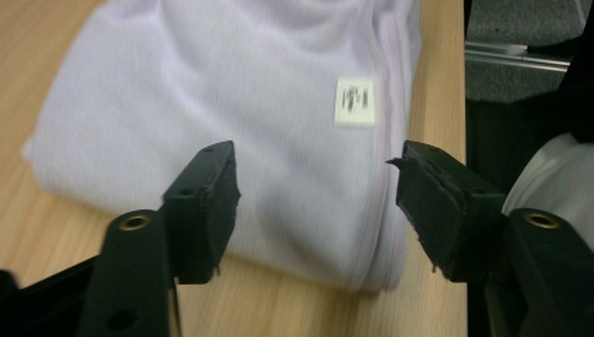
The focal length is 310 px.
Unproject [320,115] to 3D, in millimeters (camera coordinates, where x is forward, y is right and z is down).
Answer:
(169, 13, -29)

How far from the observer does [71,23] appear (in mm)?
251

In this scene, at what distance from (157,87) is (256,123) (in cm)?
7.3

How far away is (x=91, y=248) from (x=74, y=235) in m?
0.013

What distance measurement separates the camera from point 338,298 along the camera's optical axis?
5.55 inches

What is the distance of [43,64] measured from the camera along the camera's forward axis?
0.756 ft

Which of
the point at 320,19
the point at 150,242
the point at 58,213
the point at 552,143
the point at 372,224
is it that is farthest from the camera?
the point at 552,143

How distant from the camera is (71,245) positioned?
16.3 centimetres

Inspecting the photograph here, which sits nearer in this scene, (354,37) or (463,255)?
(463,255)

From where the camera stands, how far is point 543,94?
26.2 centimetres

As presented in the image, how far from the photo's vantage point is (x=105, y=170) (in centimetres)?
17.1

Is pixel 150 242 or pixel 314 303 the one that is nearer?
pixel 150 242

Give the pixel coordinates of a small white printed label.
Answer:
[355, 102]

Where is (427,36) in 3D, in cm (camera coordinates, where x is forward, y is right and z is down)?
(21.3, 9.1, -9.2)

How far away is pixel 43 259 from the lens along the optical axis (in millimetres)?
160

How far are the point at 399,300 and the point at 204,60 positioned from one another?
177 millimetres

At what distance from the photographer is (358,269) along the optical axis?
137 mm

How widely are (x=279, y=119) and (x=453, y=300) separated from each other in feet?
0.402
